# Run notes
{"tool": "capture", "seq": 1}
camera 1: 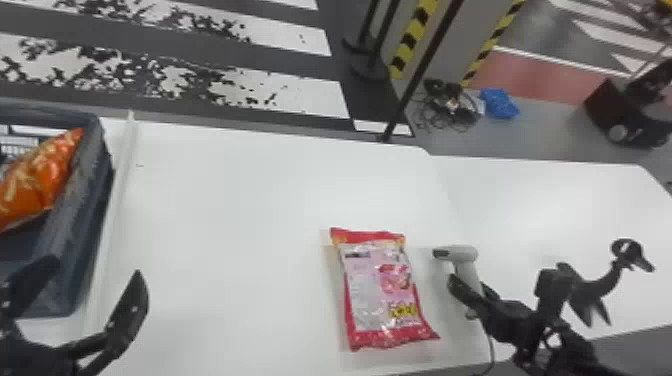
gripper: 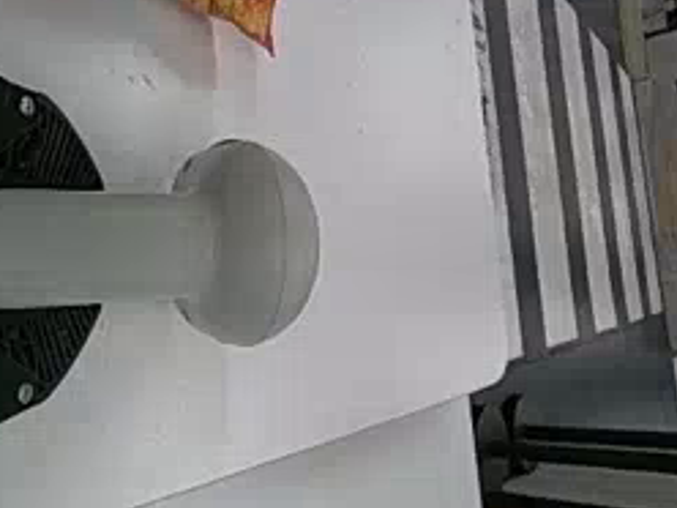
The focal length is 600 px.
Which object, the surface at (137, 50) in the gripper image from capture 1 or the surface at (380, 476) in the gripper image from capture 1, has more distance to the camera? the surface at (380, 476) in the gripper image from capture 1
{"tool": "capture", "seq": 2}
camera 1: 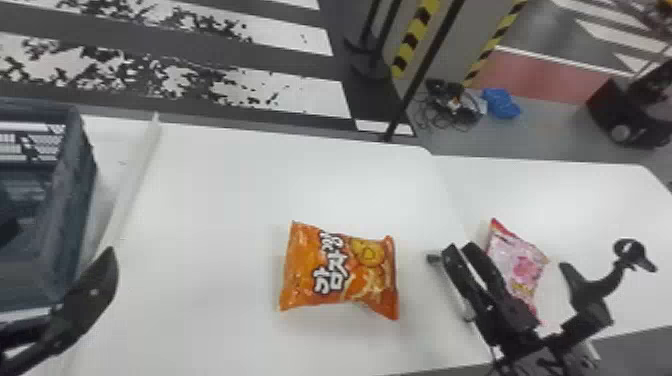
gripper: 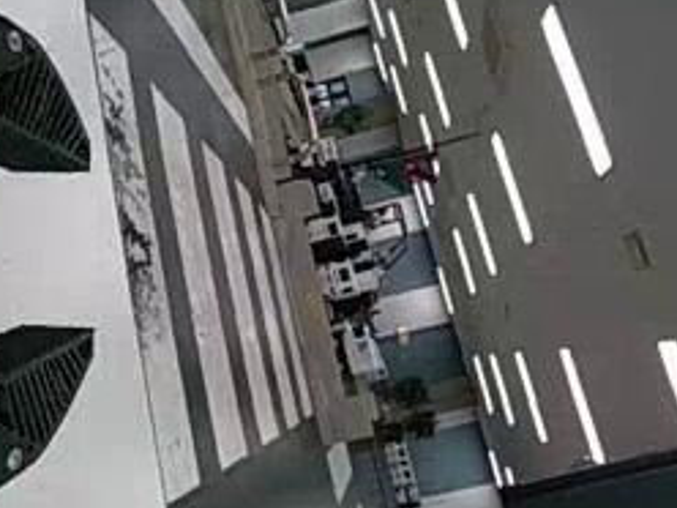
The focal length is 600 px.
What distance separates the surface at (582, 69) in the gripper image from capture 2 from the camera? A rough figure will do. 4146 mm
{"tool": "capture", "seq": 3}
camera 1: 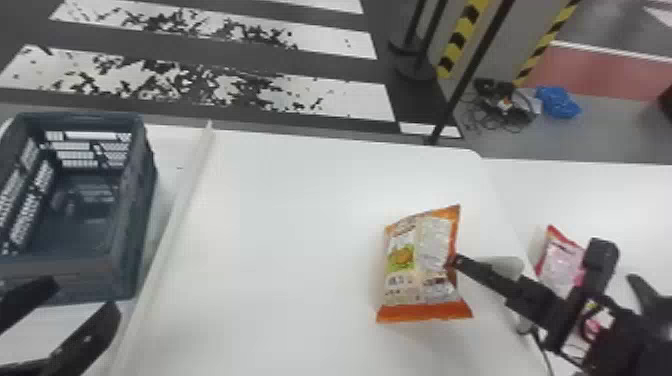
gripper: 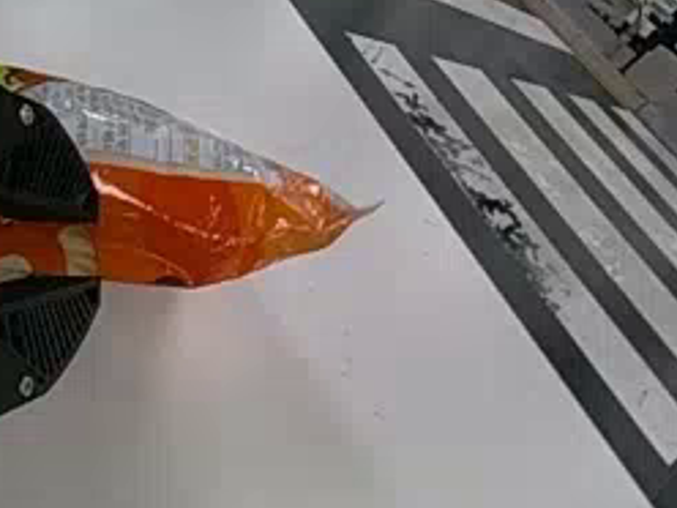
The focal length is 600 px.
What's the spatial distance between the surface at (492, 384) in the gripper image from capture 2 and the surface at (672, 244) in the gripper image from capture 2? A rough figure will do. 8264 mm
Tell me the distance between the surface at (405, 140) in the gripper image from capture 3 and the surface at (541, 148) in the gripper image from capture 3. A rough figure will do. 1359 mm
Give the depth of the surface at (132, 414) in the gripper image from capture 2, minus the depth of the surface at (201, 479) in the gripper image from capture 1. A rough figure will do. 305 mm
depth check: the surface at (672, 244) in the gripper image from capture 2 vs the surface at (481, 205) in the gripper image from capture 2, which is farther the surface at (481, 205) in the gripper image from capture 2
